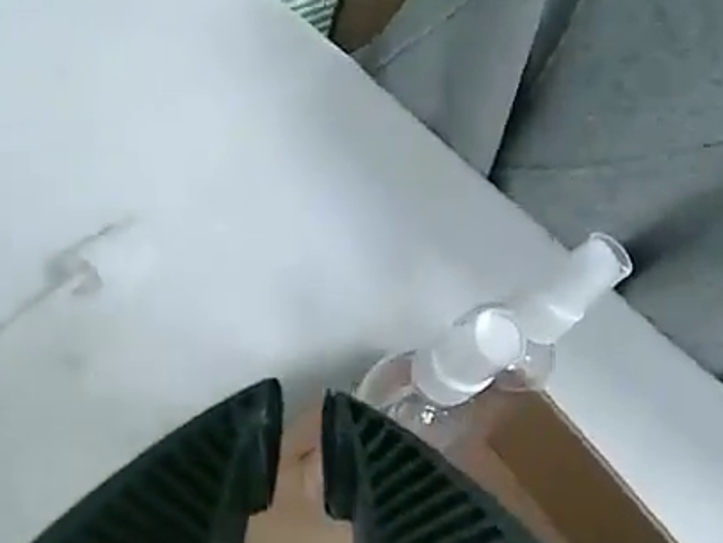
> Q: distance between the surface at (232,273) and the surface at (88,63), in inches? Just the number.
6.1
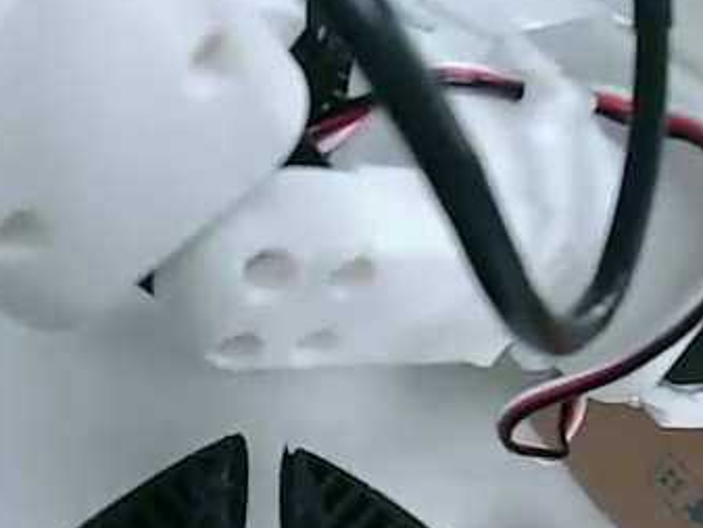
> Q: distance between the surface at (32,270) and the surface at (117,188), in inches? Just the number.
0.5
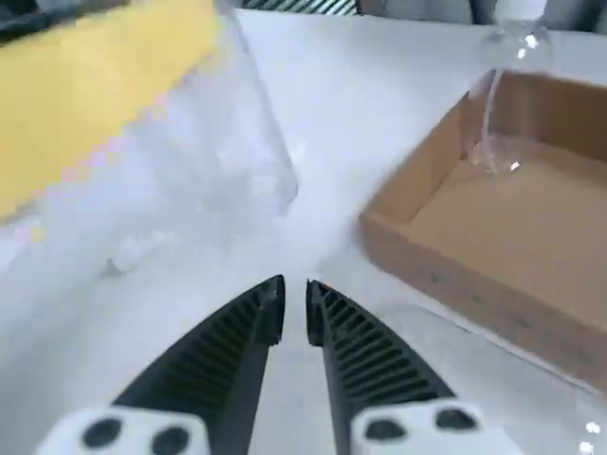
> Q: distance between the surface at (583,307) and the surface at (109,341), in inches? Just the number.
11.4
